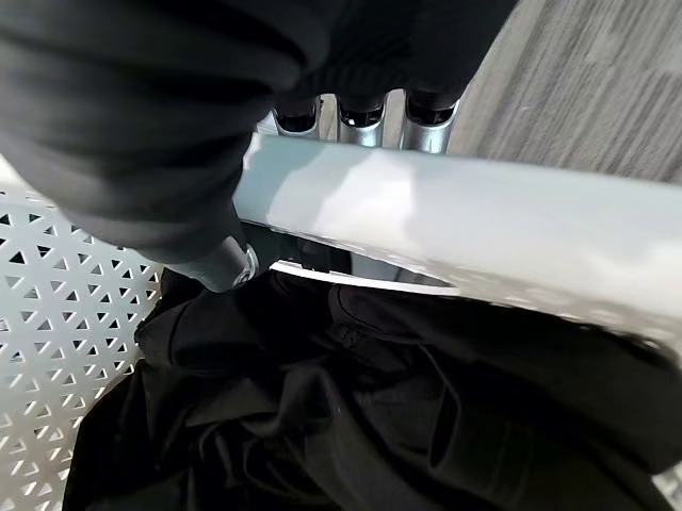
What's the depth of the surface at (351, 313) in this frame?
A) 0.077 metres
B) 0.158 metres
B
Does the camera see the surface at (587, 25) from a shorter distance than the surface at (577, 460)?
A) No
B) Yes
A
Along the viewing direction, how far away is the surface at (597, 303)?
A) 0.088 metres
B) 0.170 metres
A
